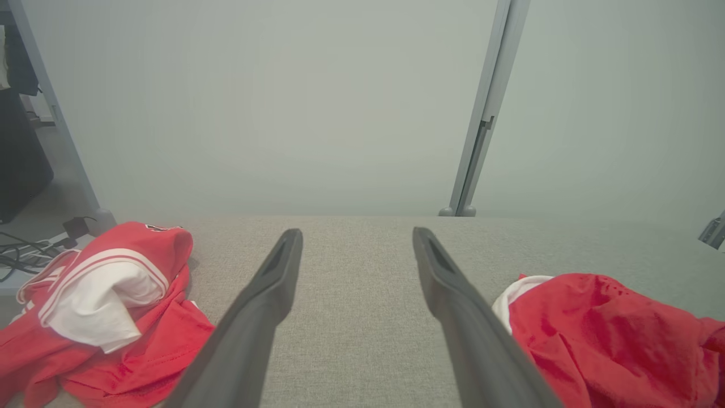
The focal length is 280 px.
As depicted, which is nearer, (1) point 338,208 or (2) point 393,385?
(2) point 393,385

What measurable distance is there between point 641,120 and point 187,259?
1.103 metres

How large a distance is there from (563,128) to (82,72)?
114.6 centimetres

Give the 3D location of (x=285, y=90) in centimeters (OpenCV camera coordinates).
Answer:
(-17.5, -28.5, 62.6)

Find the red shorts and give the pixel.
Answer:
(612, 334)

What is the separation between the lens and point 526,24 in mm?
605

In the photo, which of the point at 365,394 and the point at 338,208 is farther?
the point at 338,208

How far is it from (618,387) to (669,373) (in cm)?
3.7

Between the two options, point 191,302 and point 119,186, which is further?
point 119,186

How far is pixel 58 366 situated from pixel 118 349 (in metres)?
0.043

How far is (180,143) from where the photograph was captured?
2.157 feet

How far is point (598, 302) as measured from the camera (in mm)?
284

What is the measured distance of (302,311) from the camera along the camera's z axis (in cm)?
30.0

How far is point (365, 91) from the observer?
0.644 metres

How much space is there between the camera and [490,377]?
55 millimetres

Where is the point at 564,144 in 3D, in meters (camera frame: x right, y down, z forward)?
(0.557, -0.199, 0.755)

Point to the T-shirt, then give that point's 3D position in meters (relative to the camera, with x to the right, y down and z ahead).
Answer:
(112, 305), at (-0.212, 0.076, 0.228)

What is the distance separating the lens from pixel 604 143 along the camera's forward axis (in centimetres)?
75.8

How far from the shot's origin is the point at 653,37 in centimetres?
62.4
